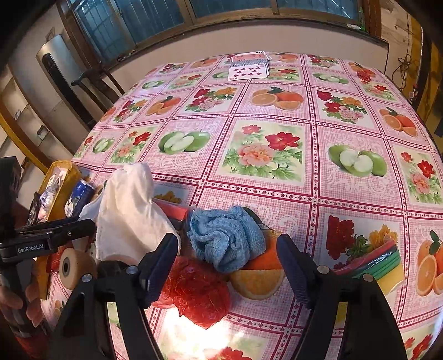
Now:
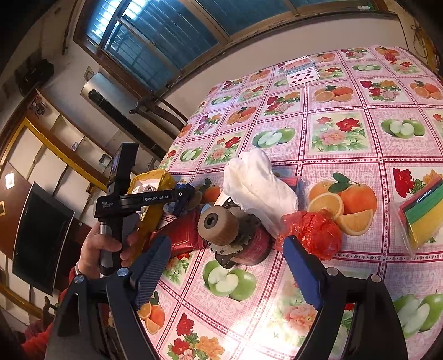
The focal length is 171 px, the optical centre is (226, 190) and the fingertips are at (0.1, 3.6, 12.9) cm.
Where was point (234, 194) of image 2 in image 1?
[107, 222]
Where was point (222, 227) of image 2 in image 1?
[72, 280]
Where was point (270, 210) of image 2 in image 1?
[145, 249]
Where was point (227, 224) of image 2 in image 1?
[76, 277]
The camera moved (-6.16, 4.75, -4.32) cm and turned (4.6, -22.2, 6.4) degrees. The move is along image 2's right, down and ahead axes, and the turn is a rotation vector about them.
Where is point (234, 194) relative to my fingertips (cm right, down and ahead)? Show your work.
Same point in image 1: (107, 222)
Lens distortion: too large to triangulate
Estimated depth ≈ 20.2 cm
Right of the camera = (x - centre x) · depth / focal length = (234 - 226) · 20.2 / 171 = 0.9 cm
Down from the camera = (y - centre y) · depth / focal length = (194 - 190) · 20.2 / 171 = 0.5 cm
Offset = (right, down, depth) - fingertips = (0.9, 0.5, 20.2) - (0.1, 3.6, 12.9) = (0.8, -3.1, 7.3) cm
Between the fingers? no
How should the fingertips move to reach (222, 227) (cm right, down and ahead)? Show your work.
Same point in image 1: (72, 280)
Lens distortion: too large to triangulate
Estimated depth ≈ 13.7 cm
Right of the camera = (x - centre x) · depth / focal length = (222 - 226) · 13.7 / 171 = -0.3 cm
Down from the camera = (y - centre y) · depth / focal length = (227 - 190) · 13.7 / 171 = 3.0 cm
Offset = (right, down, depth) - fingertips = (-0.3, 3.0, 13.7) - (0.1, 3.6, 12.9) = (-0.4, -0.6, 0.8) cm
Between the fingers? maybe
